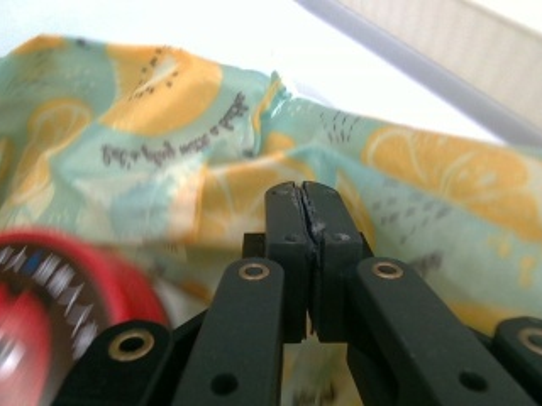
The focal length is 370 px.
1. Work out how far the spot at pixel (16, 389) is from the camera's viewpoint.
6.2 centimeters
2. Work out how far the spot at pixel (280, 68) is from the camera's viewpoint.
18.3 centimeters
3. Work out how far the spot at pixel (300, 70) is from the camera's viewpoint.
17.9 centimeters
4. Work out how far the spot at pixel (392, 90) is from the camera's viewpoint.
16.2 centimeters
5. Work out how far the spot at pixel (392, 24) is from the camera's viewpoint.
16.7 centimeters
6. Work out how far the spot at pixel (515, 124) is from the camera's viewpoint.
14.1 centimeters
